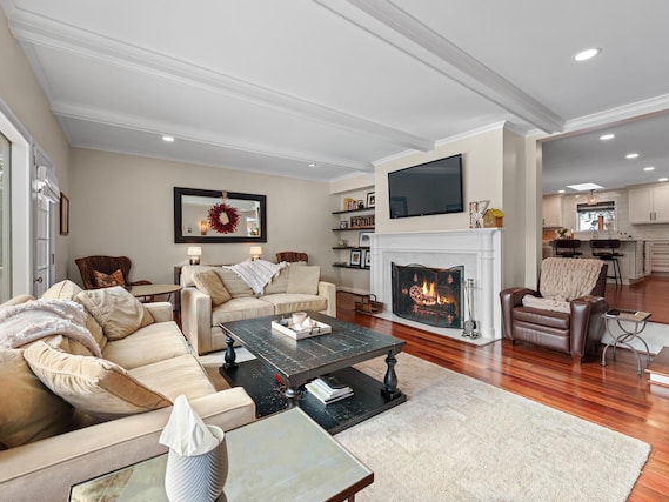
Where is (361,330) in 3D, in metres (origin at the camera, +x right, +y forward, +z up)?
(0.21, 2.50, -0.63)

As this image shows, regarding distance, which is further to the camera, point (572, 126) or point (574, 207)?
point (574, 207)

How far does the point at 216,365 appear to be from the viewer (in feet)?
9.41

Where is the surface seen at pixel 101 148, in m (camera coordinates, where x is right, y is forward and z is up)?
(-3.29, 4.38, 1.45)

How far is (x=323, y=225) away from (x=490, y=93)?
4.42 meters

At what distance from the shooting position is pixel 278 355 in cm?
198

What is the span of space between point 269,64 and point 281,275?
2566 mm

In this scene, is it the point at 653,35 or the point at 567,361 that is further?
the point at 567,361

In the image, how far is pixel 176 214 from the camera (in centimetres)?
501

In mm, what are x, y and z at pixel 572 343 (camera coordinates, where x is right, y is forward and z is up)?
(2192, 2986, -858)

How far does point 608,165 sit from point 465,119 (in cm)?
390

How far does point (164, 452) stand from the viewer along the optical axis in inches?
38.2

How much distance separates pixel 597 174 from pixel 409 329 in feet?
17.6

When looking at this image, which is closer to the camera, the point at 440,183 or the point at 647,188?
the point at 440,183

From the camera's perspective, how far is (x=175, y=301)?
4899mm

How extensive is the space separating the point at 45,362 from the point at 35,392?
9 centimetres

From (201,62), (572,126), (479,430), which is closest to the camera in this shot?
(479,430)

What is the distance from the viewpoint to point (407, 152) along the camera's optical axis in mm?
4744

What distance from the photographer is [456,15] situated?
2013mm

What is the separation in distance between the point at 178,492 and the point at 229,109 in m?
3.39

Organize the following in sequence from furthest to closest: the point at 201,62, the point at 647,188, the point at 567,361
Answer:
the point at 647,188 → the point at 567,361 → the point at 201,62

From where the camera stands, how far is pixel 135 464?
898mm

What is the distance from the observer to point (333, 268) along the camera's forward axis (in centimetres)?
702
